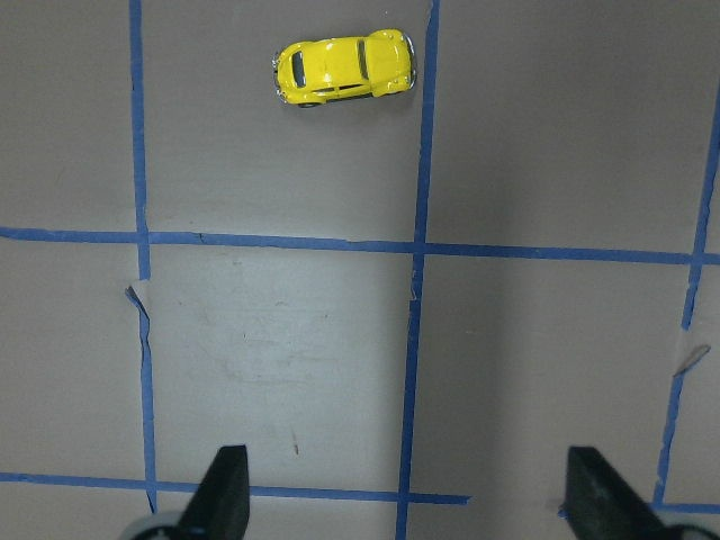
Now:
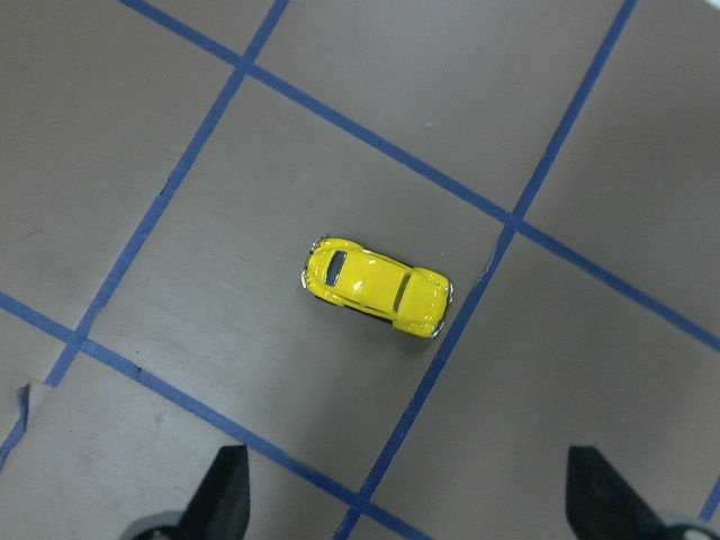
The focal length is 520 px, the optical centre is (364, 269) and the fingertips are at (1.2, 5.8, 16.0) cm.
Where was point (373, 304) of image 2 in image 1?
[344, 82]
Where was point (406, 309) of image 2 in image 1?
[375, 72]
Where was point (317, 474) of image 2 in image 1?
[375, 242]
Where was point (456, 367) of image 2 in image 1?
[444, 104]
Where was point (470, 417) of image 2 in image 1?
[476, 137]
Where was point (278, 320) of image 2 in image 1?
[280, 142]
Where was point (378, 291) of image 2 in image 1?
[342, 68]
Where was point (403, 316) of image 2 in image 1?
[376, 80]
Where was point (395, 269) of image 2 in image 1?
[347, 42]
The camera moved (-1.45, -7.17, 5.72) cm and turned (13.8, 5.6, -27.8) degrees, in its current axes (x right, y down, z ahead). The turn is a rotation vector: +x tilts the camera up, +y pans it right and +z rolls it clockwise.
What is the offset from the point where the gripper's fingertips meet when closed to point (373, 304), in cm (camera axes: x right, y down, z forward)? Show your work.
Match in image 1: (344, 82)
Lens distortion: small
Without the rotation = (344, 82) rotated by (-13.8, -5.6, 27.8) degrees = (353, 210)
Disparity in y = 210 - 304 = -94 px
Pixels from centre = 210 - 269 = -59 px
Depth = (focal length * move down - pixels from centre * move ahead) / disparity = (520 * (-7.17) - (-59) * 5.72) / (-94) = (-3728.4 - (-337.48)) / (-94) = -3390.92 / (-94) = 36.1 cm
Right of the camera = (x - centre x) * depth / focal length = (373 - 364) * 36.1 / 520 = 0.6 cm
Down from the camera = (y - centre y) * depth / focal length = (304 - 269) * 36.1 / 520 = 2.4 cm
From the fingertips = (right, down, depth) - fingertips = (0.6, 2.4, 36.1) - (1.2, 5.8, 16.0) = (-0.6, -3.4, 20.1) cm
Would the fingertips close on that exact spot? no
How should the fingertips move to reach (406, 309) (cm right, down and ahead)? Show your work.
Match in image 1: (375, 72)
Lens distortion: small
Without the rotation = (375, 72) rotated by (-13.8, -5.6, 27.8) degrees = (383, 216)
Disparity in y = 216 - 309 = -93 px
Pixels from centre = 216 - 269 = -53 px
Depth = (focal length * move down - pixels from centre * move ahead) / disparity = (520 * (-7.17) - (-53) * 5.72) / (-93) = (-3728.4 - (-303.16)) / (-93) = -3425.24 / (-93) = 36.8 cm
Right of the camera = (x - centre x) * depth / focal length = (406 - 364) * 36.8 / 520 = 3.0 cm
Down from the camera = (y - centre y) * depth / focal length = (309 - 269) * 36.8 / 520 = 2.8 cm
From the fingertips = (right, down, depth) - fingertips = (3.0, 2.8, 36.8) - (1.2, 5.8, 16.0) = (1.8, -3.0, 20.8) cm
Would the fingertips close on that exact spot? no
